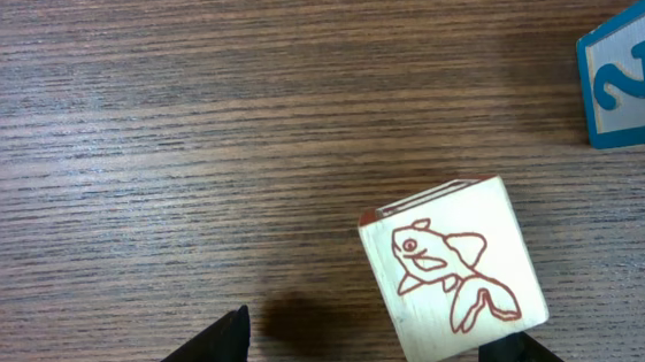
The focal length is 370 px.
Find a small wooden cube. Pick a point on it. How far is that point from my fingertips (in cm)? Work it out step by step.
Where the fingertips would meet: at (363, 330), depth ≈ 9.5 cm
Small wooden cube: at (443, 241), depth ≈ 7.2 cm
Forward = object depth - fingertip depth = 7.2 - 9.5 = -2.3 cm
Right of the fingertips ≈ 1.5 cm
Down from the fingertips ≈ -2.5 cm
Total distance = √(forward² + right² + down²) = √((-2.3)² + 1.5² + (-2.5)²) = 3.7 cm
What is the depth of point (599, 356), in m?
0.103
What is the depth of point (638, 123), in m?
0.082
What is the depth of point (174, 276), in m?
0.103
